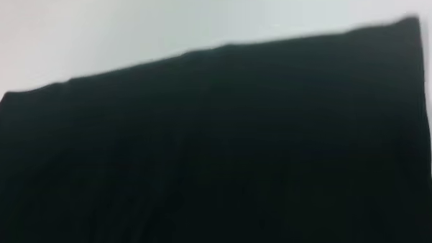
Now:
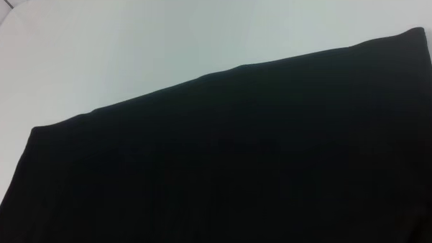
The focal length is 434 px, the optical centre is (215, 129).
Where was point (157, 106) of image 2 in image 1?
[135, 79]
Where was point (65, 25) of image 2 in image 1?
[51, 1]
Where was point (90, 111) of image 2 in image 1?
[65, 80]
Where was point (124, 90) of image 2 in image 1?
[103, 63]
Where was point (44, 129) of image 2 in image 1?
[16, 95]
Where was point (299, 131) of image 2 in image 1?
[280, 109]
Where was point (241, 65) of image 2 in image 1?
[226, 42]
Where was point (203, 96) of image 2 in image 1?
[185, 72]
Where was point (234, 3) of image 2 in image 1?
out of view
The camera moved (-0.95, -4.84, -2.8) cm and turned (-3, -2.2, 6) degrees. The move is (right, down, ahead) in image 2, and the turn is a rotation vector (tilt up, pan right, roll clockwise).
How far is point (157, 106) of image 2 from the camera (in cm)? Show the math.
Match in image 1: (135, 79)
Lens distortion: small
Corrected for the turn = (135, 79) rotated by (3, 2.2, -6) degrees = (146, 64)
Shift in y = 64 - 106 = -42 px
Pixels from centre = 64 - 129 = -65 px
Depth = (focal length × move down - pixels from centre × move ahead) / shift = (434 × (-4.84) - (-65) × (-2.8)) / (-42) = (-2100.56 - 182) / (-42) = -2282.56 / (-42) = 54.3 cm
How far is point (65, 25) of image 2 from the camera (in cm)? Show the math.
Match in image 1: (51, 1)
Lens distortion: small
Corrected for the turn = (51, 1) rotated by (3, 2.2, -6) degrees = (54, -5)
Shift in y = -5 - 25 = -30 px
Pixels from centre = -5 - 129 = -134 px
Depth = (focal length × move down - pixels from centre × move ahead) / shift = (434 × (-4.84) - (-134) × (-2.8)) / (-30) = (-2100.56 - 375.2) / (-30) = -2475.76 / (-30) = 82.5 cm
